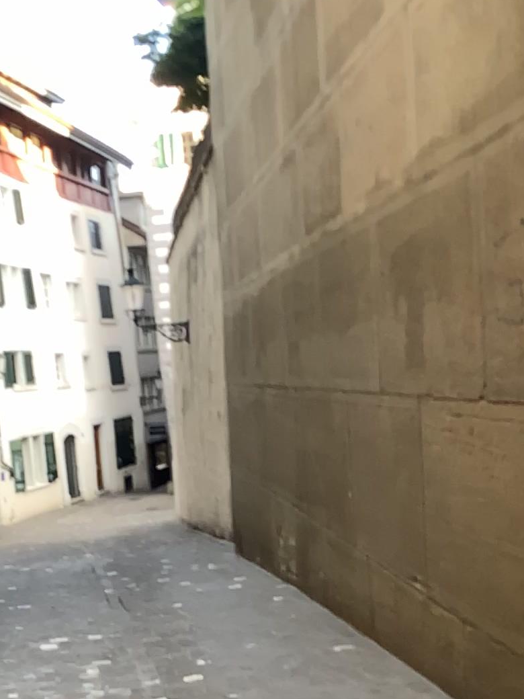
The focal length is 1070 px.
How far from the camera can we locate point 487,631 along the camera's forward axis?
4.08 metres

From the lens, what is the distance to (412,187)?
4769 mm

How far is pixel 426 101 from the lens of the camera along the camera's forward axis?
4520 mm

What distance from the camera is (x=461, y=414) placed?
4.26 metres

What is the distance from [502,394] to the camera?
12.4 feet
